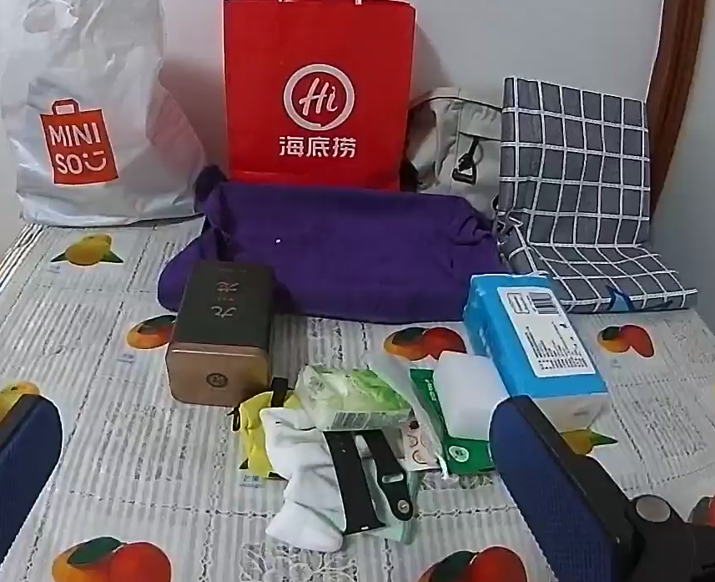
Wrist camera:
Input: Give the 3D distance separating point (653, 480) and point (522, 327). In metres, please. Digits only.
Output: 0.20
Input: how far past point (522, 327) is point (204, 162), depth-wise
In metres, please. Digits only.
Output: 0.19
Input: I want to know how far point (653, 480) is from the camera. In metres, please. Digits only.
Output: 0.39
